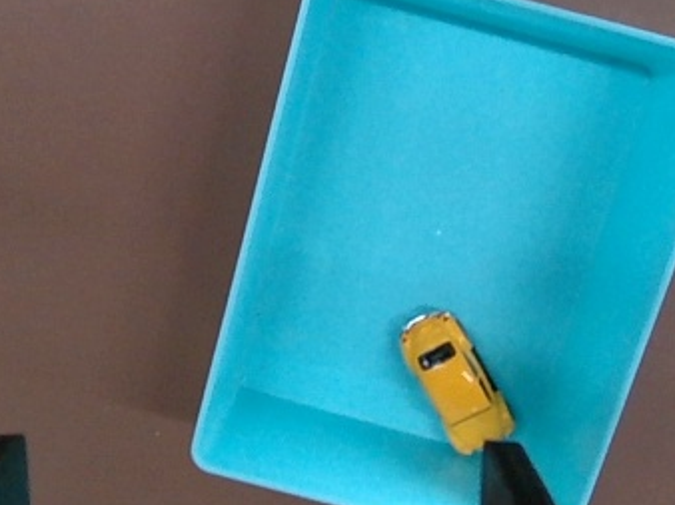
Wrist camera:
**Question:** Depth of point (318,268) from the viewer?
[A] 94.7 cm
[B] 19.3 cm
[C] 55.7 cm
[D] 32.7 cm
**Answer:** C

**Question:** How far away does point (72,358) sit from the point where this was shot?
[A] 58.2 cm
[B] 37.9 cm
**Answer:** A

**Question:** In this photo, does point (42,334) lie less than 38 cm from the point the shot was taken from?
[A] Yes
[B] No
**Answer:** B

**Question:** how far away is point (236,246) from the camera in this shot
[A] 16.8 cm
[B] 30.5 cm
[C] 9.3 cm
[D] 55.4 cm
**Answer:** D

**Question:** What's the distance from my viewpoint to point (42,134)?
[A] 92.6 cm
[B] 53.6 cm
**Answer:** B

